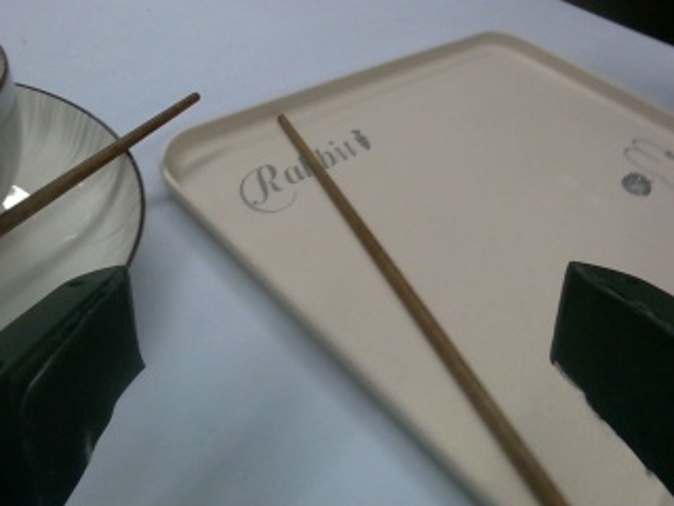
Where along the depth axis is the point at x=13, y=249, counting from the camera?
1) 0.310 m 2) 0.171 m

2)

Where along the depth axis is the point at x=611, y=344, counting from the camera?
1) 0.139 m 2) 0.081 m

2)

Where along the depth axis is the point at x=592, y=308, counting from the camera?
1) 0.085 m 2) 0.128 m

1)

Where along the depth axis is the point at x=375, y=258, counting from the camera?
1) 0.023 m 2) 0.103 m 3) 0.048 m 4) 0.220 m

4)

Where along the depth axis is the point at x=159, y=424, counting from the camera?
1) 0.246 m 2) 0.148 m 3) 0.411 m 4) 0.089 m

2)

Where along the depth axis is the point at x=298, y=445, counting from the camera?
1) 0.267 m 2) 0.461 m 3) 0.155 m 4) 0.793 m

3)

